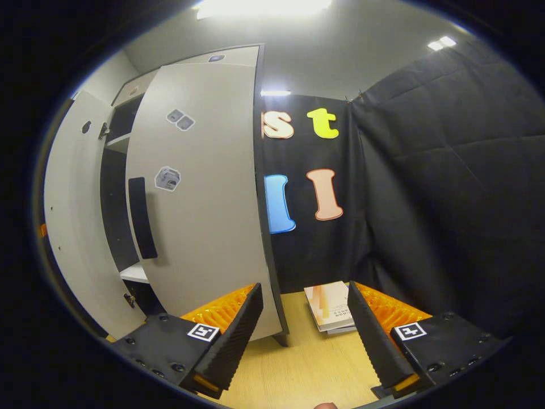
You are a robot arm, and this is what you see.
(1) depth of the point at 313,147
Solution: 0.941 m, roughly.
(2) How much distance separates the camera from the point at 372,243?
Solution: Somewhere near 0.889 m.
(3) I'd like the distance from the camera to the point at 430,268.
Solution: The camera is 0.516 m from the point at 430,268.
(4) How far into the scene is the point at 384,180, counting from the camera?
Solution: 0.808 m or so.
(5) Is the point at 204,94 at a shallower depth than the point at 323,175? Yes or no?
Solution: Yes
(6) How far is the point at 449,170 from the point at 313,147?
Solution: Best guess: 0.708 m.
(7) From this vantage point, how far off is the point at 449,170?
Solution: About 0.428 m.
(8) Measure how far the point at 372,243 and the point at 384,180 are from each other.
Solution: I get 0.414 m.
